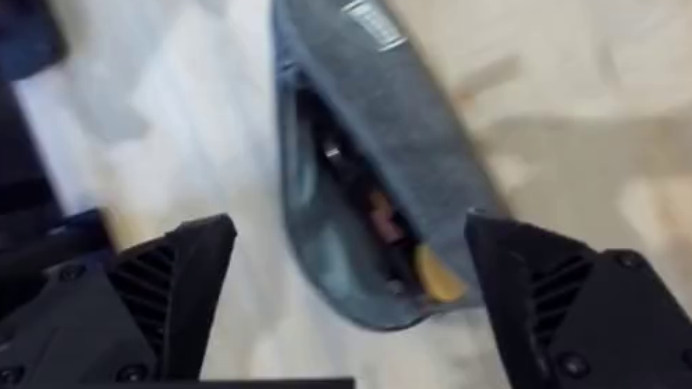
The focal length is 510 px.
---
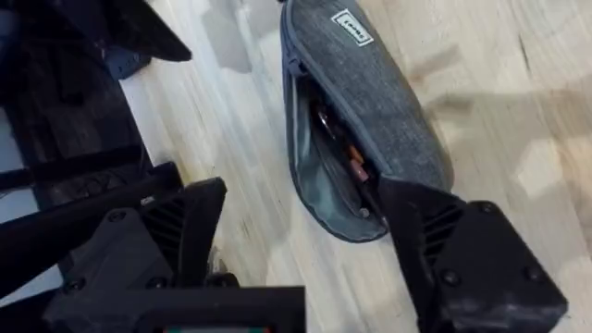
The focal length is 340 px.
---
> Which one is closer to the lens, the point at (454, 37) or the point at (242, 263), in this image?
The point at (454, 37)
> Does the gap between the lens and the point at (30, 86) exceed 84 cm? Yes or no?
Yes
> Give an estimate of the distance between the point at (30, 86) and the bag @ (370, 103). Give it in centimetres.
226.1 cm
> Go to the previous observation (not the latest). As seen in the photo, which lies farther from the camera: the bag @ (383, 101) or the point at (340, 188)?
The point at (340, 188)
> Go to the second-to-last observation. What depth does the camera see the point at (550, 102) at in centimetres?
31.8 cm
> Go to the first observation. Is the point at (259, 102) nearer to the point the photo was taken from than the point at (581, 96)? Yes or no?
No
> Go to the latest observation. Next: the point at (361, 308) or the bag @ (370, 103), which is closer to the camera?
The bag @ (370, 103)
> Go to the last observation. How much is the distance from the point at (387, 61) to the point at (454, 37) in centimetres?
6.4 cm
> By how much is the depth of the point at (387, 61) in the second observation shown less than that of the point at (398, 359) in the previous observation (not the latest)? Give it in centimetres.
9.0 cm
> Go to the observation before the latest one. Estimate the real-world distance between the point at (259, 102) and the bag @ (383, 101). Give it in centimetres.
13.9 cm
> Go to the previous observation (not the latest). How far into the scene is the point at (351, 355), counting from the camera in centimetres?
39.4 cm
